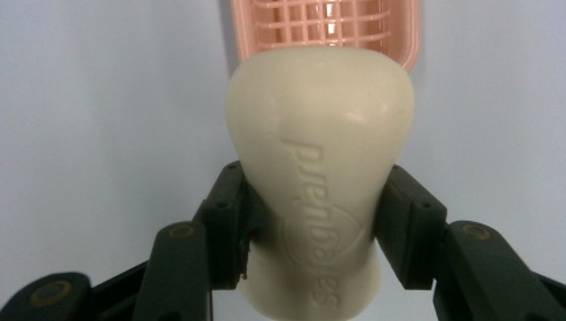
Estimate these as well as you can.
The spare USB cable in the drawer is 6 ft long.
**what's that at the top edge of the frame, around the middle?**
A pink plastic tray with a grid bottom.

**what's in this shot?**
A black two-finger gripper is holding a cream Safeguard soap bar over a pale surface, with a pink gridded plastic tray behind it.

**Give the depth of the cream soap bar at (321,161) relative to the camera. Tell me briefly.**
7.5 cm from the camera.

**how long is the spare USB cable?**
The spare USB cable is 6 ft long.

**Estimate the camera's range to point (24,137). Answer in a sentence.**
It's roughly 16.0 cm from the lens.

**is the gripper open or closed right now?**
It's closed on the object between its fingers, though not fully shut.

